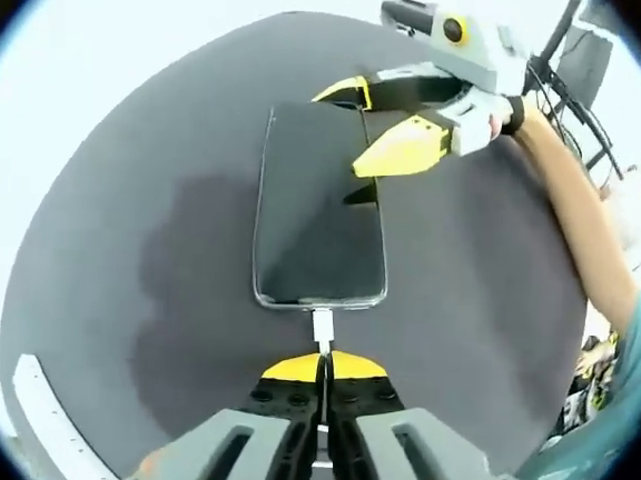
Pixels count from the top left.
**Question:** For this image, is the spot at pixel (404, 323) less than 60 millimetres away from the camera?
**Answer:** No

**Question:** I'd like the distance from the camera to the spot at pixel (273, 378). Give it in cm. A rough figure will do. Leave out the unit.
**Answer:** 8

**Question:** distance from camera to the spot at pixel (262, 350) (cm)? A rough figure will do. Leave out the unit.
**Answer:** 13

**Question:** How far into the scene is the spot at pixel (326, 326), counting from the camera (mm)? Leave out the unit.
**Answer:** 125

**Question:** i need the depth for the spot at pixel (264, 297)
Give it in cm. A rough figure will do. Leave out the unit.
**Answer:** 13

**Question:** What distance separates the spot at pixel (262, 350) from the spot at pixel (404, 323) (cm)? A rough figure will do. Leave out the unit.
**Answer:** 9

